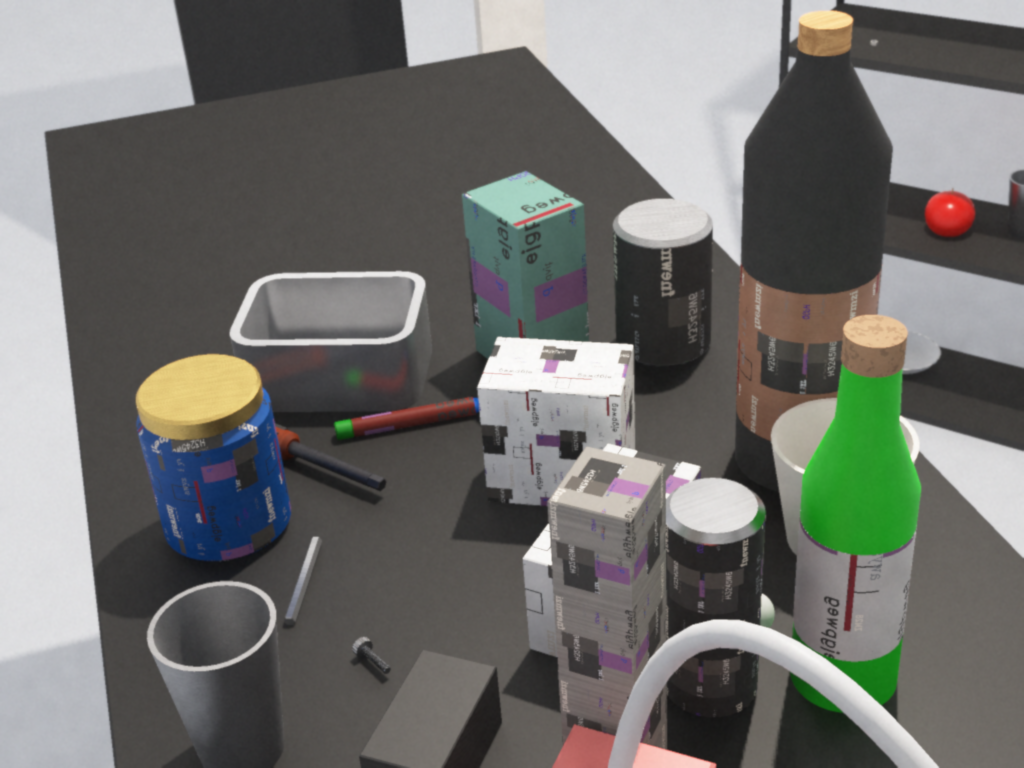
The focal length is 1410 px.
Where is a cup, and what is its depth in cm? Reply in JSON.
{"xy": [232, 691], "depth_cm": 72.5}
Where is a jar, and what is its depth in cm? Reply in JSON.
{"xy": [213, 457], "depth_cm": 87.4}
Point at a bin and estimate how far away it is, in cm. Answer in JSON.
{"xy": [336, 361], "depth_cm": 103.6}
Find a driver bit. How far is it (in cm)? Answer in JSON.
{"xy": [302, 581], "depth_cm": 89.5}
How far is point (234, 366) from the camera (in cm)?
91.0
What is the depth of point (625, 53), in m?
4.006
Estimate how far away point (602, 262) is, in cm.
122.5
